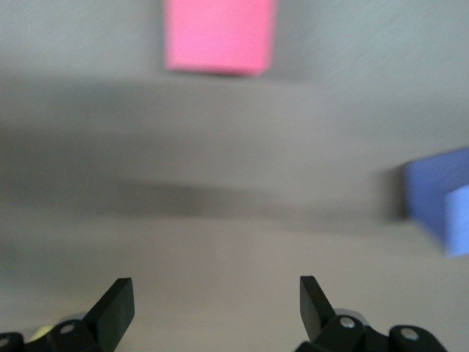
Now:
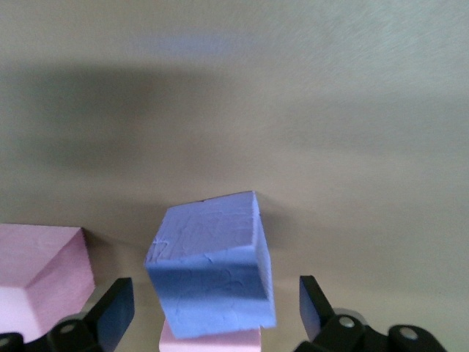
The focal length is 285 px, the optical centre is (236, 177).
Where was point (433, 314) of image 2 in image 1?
[209, 320]
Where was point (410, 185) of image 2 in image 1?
[156, 236]
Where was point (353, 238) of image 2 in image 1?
[134, 269]
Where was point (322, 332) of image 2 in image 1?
on the gripper
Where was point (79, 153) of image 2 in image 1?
out of view
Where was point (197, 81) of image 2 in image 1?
[10, 178]
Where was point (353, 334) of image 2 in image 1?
on the gripper
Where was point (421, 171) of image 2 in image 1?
[159, 227]
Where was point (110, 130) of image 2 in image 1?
out of view
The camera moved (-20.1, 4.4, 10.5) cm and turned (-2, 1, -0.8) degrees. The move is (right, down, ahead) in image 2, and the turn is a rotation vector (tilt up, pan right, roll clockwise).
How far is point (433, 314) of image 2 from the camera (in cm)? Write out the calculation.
In image 1: (209, 320)
Lens distortion: small
With the camera's turn undone = (209, 320) rotated by (2, -1, 0.8) degrees = (203, 308)
Parallax in x = 203 - 433 = -230 px
Pixels from centre = 203 - 236 = -33 px
Depth = (focal length × move right - pixels from centre × move ahead) / parallax = (285 × (-20.1) - (-33) × 10.5) / (-230) = (-5728.5 - (-346.5)) / (-230) = -5382 / (-230) = 23.4 cm
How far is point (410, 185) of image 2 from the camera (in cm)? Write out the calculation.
In image 1: (156, 236)
Lens distortion: small
With the camera's turn undone = (156, 236) rotated by (2, -1, 0.8) degrees = (150, 225)
Parallax in x = 150 - 410 = -260 px
Pixels from centre = 150 - 236 = -86 px
Depth = (focal length × move right - pixels from centre × move ahead) / parallax = (285 × (-20.1) - (-86) × 10.5) / (-260) = (-5728.5 - (-903)) / (-260) = -4825.5 / (-260) = 18.6 cm
